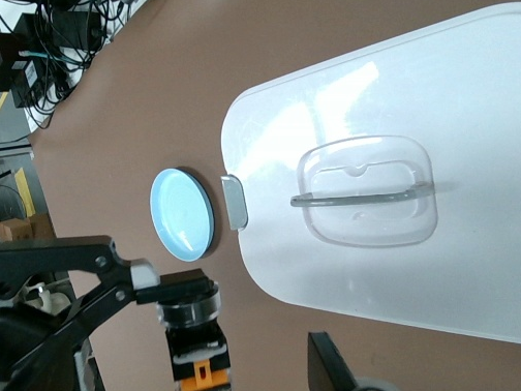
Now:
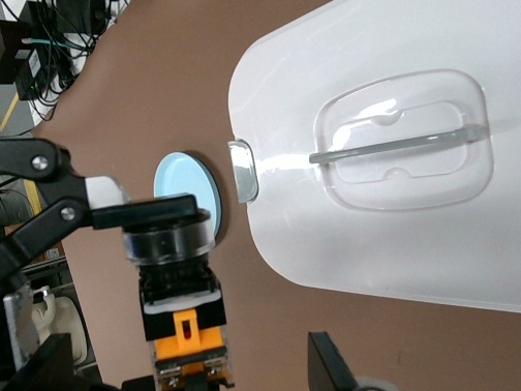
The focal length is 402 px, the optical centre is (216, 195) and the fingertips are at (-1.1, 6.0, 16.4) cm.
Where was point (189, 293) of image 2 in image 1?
[205, 347]
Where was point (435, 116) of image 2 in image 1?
[393, 173]
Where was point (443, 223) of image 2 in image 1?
[400, 260]
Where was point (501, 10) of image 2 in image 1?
[444, 96]
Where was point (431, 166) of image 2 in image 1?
[390, 212]
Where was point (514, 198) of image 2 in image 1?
[453, 243]
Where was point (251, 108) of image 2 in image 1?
[241, 149]
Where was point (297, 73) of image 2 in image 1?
[281, 124]
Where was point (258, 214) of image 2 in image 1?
[248, 240]
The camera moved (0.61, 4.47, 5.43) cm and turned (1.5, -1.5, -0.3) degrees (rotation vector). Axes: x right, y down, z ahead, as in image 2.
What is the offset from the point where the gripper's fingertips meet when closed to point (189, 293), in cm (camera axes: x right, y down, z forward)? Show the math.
Same point in image 1: (205, 347)
Lens distortion: small
Without the rotation = (205, 347) rotated by (-1.5, 1.5, 0.3) degrees = (215, 359)
Shift in y = 359 - 293 = 66 px
Pixels from centre = 359 - 195 = 164 px
Depth = (focal length * move down - pixels from centre * move ahead) / shift = (402 * 4.47 - 164 * 5.43) / 66 = (1796.94 - 890.52) / 66 = 906.42 / 66 = 13.7 cm
Right of the camera = (x - centre x) * depth / focal length = (189 - 216) * 13.7 / 402 = -0.9 cm
Down from the camera = (y - centre y) * depth / focal length = (293 - 195) * 13.7 / 402 = 3.3 cm
Offset = (right, down, depth) - fingertips = (-0.9, 3.3, 13.7) - (-1.1, 6.0, 16.4) = (0.2, -2.7, -2.7) cm
Between the fingers? no
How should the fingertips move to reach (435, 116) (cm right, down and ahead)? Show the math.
Same point in image 1: (393, 173)
Lens distortion: small
Without the rotation = (393, 173) rotated by (-1.5, 1.5, 0.3) degrees = (406, 184)
Shift in y = 184 - 116 = 68 px
Pixels from centre = 184 - 195 = -11 px
Depth = (focal length * move down - pixels from centre * move ahead) / shift = (402 * 4.47 - (-11) * 5.43) / 68 = (1796.94 - (-59.73)) / 68 = 1856.67 / 68 = 27.3 cm
Right of the camera ≈ 15.0 cm
Down from the camera ≈ -5.4 cm
Offset = (right, down, depth) - fingertips = (15.0, -5.4, 27.3) - (-1.1, 6.0, 16.4) = (16.1, -11.4, 10.9) cm
Between the fingers? no
